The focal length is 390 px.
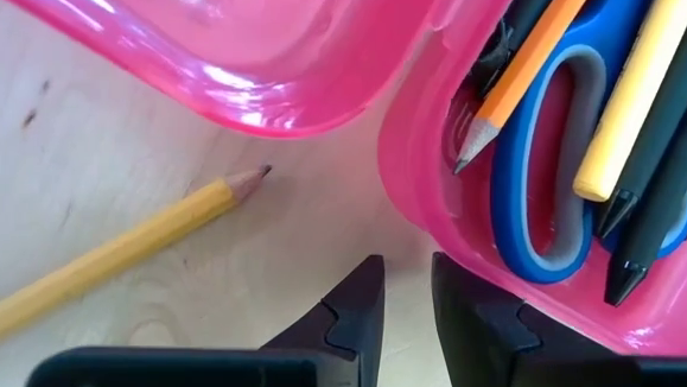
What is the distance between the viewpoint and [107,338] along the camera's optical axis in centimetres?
9.3

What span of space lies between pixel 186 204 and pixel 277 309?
3.8 centimetres

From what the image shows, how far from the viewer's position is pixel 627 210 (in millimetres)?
104

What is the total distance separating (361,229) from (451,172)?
1.22 inches

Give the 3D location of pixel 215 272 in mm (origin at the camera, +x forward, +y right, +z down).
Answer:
(99, -33, 20)

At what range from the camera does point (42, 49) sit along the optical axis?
3.49 inches

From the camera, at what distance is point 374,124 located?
11.2 centimetres

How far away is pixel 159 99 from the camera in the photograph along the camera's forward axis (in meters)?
0.097

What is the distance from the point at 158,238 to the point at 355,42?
7.3 centimetres

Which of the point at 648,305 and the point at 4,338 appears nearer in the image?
the point at 4,338

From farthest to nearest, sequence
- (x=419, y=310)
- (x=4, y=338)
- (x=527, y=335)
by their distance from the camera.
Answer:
(x=419, y=310) > (x=4, y=338) > (x=527, y=335)

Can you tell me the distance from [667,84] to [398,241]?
0.289 feet

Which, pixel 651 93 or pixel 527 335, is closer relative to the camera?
pixel 527 335

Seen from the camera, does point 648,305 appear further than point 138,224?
Yes

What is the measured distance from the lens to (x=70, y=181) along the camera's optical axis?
92 mm

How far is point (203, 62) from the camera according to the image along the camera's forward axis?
100 millimetres

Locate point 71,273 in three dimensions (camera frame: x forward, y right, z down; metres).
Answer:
(0.091, -0.063, 0.019)

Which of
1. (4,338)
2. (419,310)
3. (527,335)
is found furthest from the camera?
(419,310)

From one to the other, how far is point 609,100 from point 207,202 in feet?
0.373

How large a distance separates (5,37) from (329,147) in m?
0.075

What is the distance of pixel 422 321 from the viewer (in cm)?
12.2

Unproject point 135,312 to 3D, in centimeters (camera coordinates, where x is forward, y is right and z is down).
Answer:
(9.4, -5.0, 2.9)

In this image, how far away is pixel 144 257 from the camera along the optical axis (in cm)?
9.4
